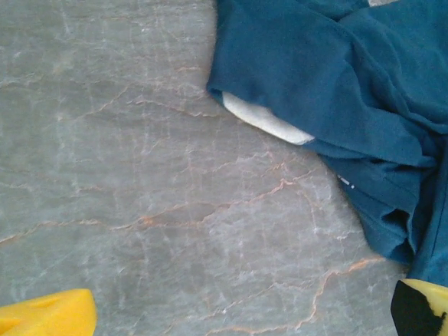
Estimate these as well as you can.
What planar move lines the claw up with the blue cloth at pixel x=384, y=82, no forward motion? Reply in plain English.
That's 5.0 inches to the right and 1.5 inches up.
